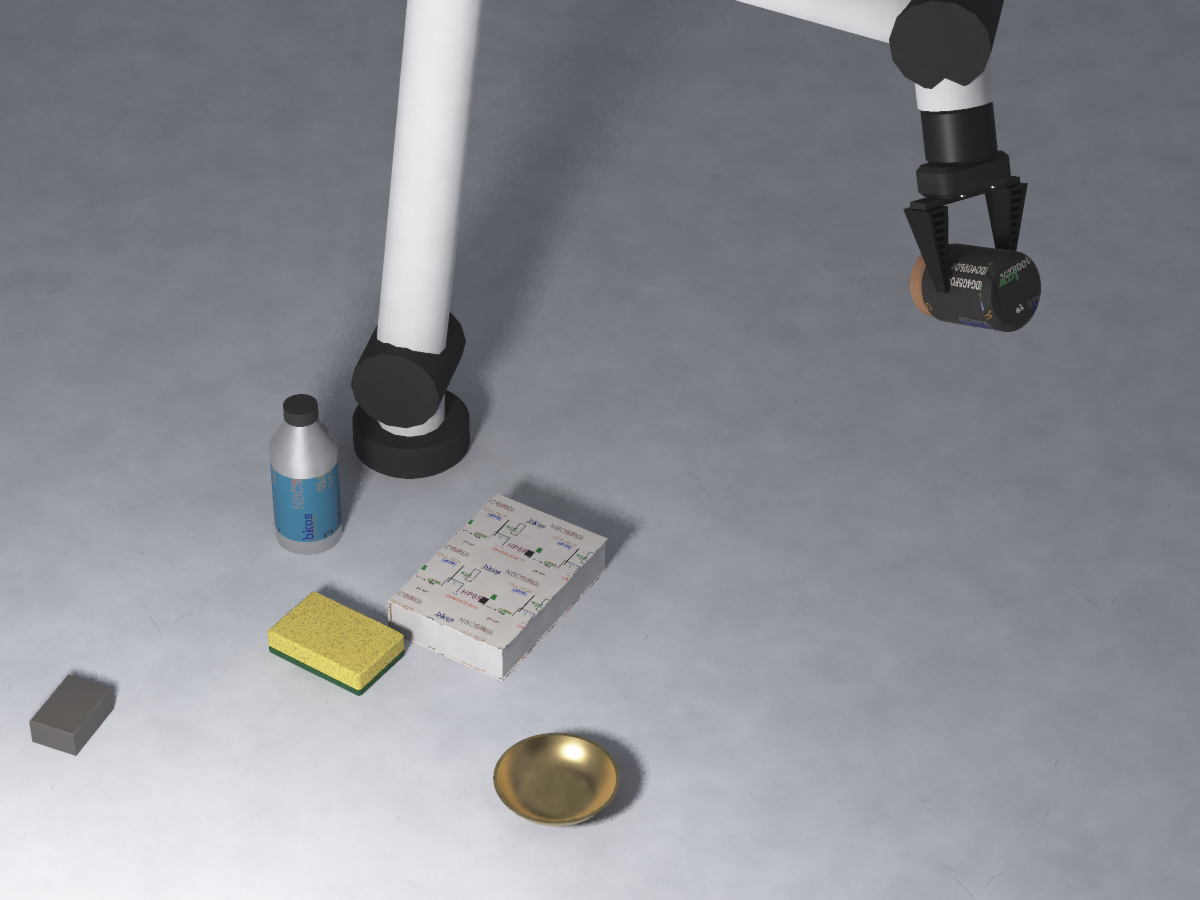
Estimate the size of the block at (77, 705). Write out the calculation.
Real size ≈ 6.6 cm
Opposite edges: (47, 745), (96, 683)
Size in pixels = sqrt((96 - 47)^2 + (745 - 683)^2) = 79 px
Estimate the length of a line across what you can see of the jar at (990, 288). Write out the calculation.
Real size ≈ 11.3 cm
Opposite edges: (910, 277), (1040, 295)
Size in pixels = sqrt((1040 - 910)^2 + (295 - 277)^2) = 131 px
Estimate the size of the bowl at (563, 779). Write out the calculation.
Real size ≈ 10.1 cm
Opposite edges: (493, 779), (619, 779)
Size in pixels = 619 - 493 = 126 px
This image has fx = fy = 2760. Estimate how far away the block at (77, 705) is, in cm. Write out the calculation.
Depth = focal length * real size / size in pixels = 2760 * 6.6 / 79 = 230.6 cm
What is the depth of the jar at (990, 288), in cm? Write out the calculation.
Depth = focal length * real size / size in pixels = 2760 * 11.3 / 131 = 238.1 cm
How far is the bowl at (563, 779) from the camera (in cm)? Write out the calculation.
Depth = focal length * real size / size in pixels = 2760 * 10.1 / 126 = 221.2 cm
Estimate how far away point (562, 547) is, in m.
2.413
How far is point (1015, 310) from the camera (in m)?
2.284
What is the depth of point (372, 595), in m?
2.414
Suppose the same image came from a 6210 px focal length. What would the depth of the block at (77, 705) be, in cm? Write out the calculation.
Depth = focal length * real size / size in pixels = 6210 * 6.6 / 79 = 518.8 cm
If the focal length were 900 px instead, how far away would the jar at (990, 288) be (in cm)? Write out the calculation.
Depth = focal length * real size / size in pixels = 900 * 11.3 / 131 = 77.6 cm
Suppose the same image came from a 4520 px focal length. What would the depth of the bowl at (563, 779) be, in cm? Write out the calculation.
Depth = focal length * real size / size in pixels = 4520 * 10.1 / 126 = 362.3 cm
